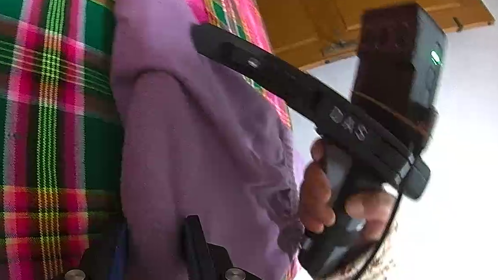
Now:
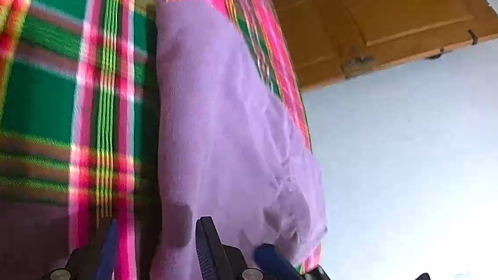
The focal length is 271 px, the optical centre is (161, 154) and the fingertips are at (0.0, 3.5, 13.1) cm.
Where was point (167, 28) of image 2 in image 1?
[127, 19]
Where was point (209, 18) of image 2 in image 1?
[178, 5]
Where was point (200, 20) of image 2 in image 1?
[168, 7]
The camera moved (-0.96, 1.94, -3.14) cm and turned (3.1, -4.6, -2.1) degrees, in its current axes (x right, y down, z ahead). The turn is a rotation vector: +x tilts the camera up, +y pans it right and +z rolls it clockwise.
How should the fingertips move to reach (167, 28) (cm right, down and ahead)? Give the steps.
In image 1: (127, 19)
Lens distortion: too large to triangulate
Estimated depth ≈ 16.5 cm
Right of the camera ≈ 0.4 cm
Down from the camera ≈ -8.3 cm
Offset = (right, down, depth) - fingertips = (0.4, -8.3, 16.5) - (0.0, 3.5, 13.1) = (0.4, -11.8, 3.4) cm
Would closing now pinch that exact spot? no
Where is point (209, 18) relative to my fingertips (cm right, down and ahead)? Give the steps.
In image 1: (178, 5)
Lens distortion: too large to triangulate
Estimated depth ≈ 17.3 cm
Right of the camera ≈ 3.4 cm
Down from the camera ≈ -9.6 cm
Offset = (right, down, depth) - fingertips = (3.4, -9.6, 17.3) - (0.0, 3.5, 13.1) = (3.4, -13.1, 4.2) cm
Would closing now pinch that exact spot? no
